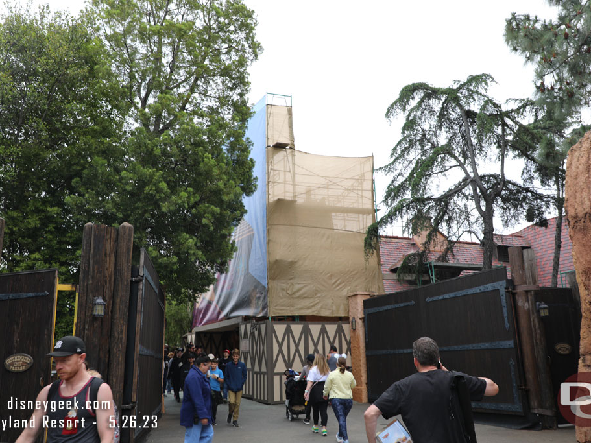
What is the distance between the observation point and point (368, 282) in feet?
66.2

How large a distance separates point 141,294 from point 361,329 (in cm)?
1036

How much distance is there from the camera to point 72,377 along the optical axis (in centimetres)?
331

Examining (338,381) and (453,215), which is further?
(453,215)

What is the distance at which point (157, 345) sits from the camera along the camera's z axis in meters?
12.8

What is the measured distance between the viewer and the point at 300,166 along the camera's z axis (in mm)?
20567

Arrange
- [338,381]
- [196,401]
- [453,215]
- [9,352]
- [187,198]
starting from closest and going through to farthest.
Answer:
[196,401]
[9,352]
[338,381]
[187,198]
[453,215]

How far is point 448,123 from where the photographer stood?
17.8 m

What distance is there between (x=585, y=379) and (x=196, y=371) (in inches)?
240

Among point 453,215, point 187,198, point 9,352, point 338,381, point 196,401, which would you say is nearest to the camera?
point 196,401

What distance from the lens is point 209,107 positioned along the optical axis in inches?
676

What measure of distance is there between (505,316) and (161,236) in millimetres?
9995

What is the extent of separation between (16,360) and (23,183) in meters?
9.38

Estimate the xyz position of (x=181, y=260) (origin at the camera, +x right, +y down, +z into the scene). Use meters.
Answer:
(-3.48, 1.19, 15.21)

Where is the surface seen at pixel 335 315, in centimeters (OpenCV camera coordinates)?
(152, 357, 1893)

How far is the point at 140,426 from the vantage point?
8.64 metres

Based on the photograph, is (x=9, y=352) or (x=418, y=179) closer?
(x=9, y=352)

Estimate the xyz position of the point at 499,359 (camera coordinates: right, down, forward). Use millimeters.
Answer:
(4276, 2879, 10497)

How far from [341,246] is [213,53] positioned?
8815 millimetres

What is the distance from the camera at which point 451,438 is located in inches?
126

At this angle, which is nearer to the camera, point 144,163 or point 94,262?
point 94,262

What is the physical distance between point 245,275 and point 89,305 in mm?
13245

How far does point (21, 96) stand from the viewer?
49.8ft
